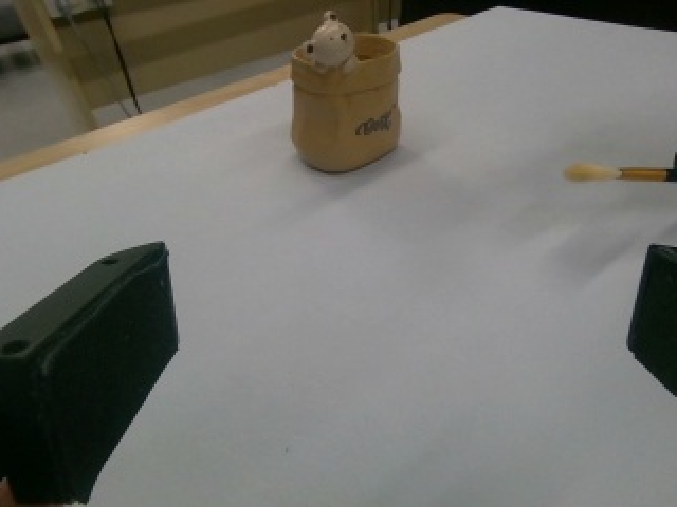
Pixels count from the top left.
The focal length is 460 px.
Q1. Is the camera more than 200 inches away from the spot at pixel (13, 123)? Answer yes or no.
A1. no

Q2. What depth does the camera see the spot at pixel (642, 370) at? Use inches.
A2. 7.6

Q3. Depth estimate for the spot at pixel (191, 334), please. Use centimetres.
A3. 23.7

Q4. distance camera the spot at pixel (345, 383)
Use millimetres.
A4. 206

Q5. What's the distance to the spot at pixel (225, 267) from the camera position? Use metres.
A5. 0.274

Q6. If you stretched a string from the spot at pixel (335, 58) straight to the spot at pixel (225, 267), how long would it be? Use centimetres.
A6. 14.4

